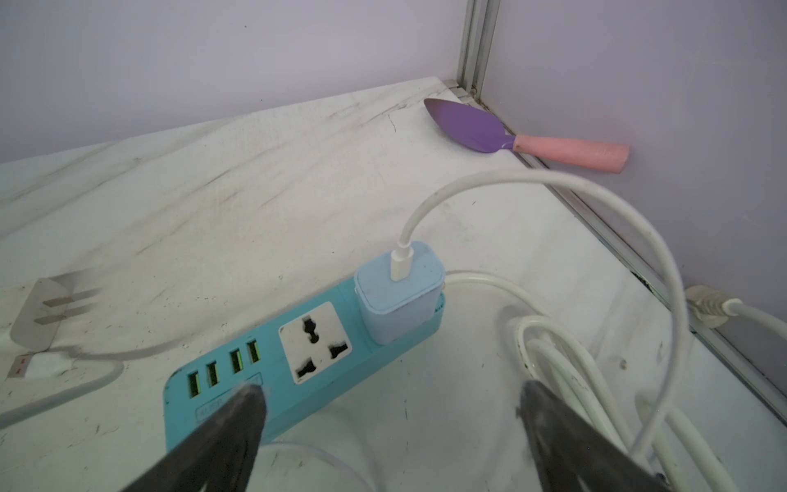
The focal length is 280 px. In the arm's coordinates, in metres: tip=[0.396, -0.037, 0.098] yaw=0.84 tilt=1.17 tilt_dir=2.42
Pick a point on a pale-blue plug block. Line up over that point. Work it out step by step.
Pale-blue plug block: at (397, 304)
Where the gripper would land: (394, 436)
Gap right in the picture ≈ 0.003 m
Gap up in the picture ≈ 0.040 m
Picture right, in the arm's axes = (cos(yaw), sin(yaw)) = (cos(0.84), sin(0.84)) = (0.667, 0.745)
Picture up, in the arm's axes = (-sin(yaw), cos(yaw)) = (-0.745, 0.667)
Move = gap right · picture right + gap up · picture up = 0.003 · (0.667, 0.745) + 0.040 · (-0.745, 0.667) = (-0.028, 0.029) m
New position = tip + move = (0.396, -0.037) + (-0.028, 0.029) = (0.368, -0.008) m
Length of the move = √((-0.028)² + 0.029²) = 0.040 m
Lined up before the move (within 0.02 m)? 0.040 ≥ 0.02, so no
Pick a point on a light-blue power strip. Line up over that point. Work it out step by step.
Light-blue power strip: at (252, 359)
Where the gripper would land: (394, 436)
Gap right in the picture ≈ -0.081 m
Gap up in the picture ≈ 0.030 m
Picture right, in the arm's axes = (cos(yaw), sin(yaw)) = (cos(0.84), sin(0.84)) = (0.667, 0.745)
Picture up, in the arm's axes = (-sin(yaw), cos(yaw)) = (-0.745, 0.667)
Move = gap right · picture right + gap up · picture up = -0.081 · (0.667, 0.745) + 0.030 · (-0.745, 0.667) = (-0.076, -0.040) m
New position = tip + move = (0.396, -0.037) + (-0.076, -0.040) = (0.320, -0.077) m
Length of the move = √((-0.076)² + (-0.040)²) = 0.086 m
Lined up before the move (within 0.02 m)? 0.086 ≥ 0.02, so no
